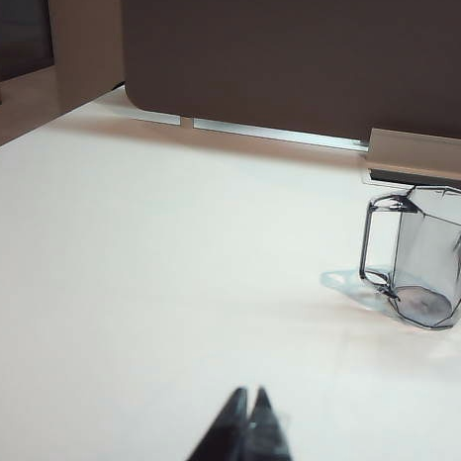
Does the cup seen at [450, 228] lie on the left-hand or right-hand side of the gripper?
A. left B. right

B

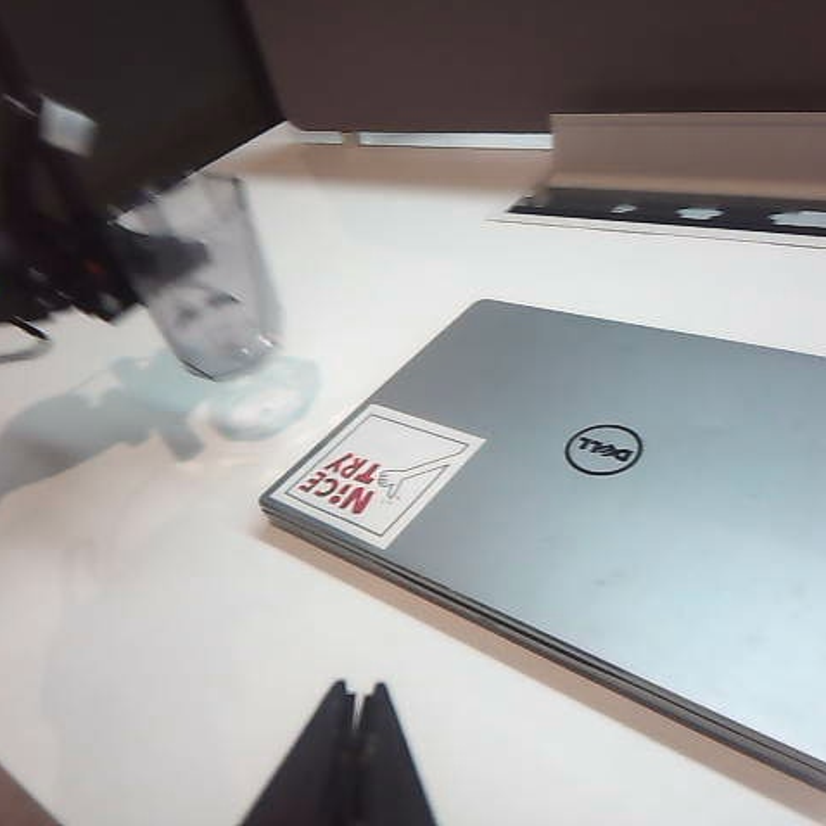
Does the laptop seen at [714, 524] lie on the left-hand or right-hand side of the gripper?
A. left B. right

B

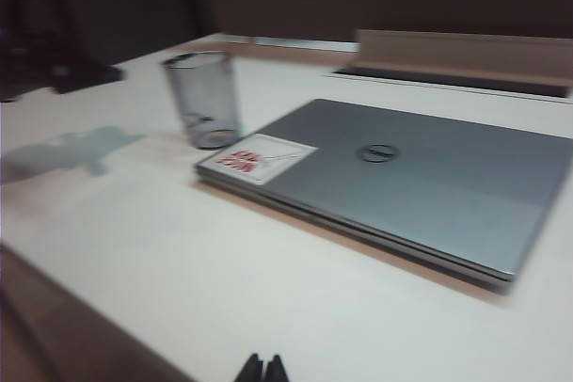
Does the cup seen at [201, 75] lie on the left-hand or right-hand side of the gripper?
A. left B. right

A

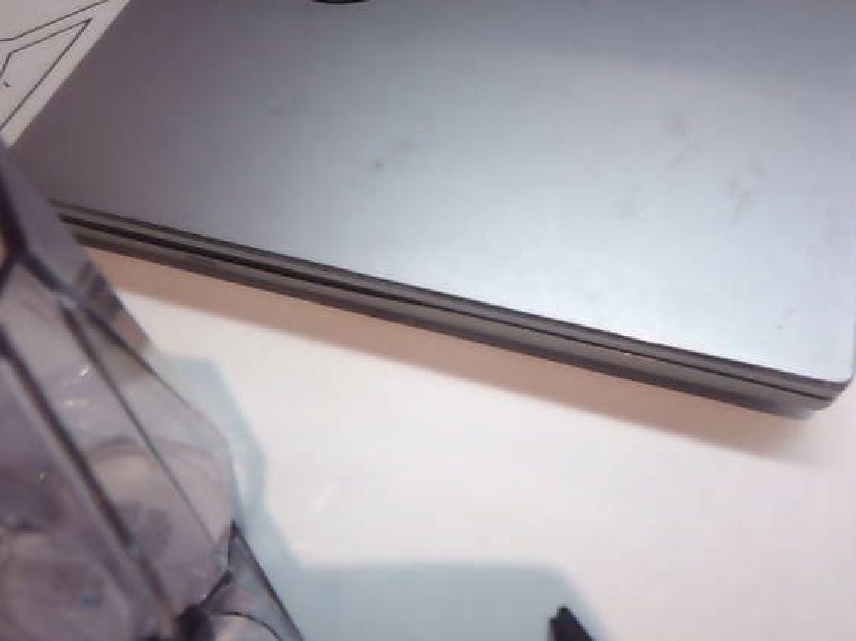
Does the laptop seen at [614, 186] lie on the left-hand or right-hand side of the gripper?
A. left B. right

B

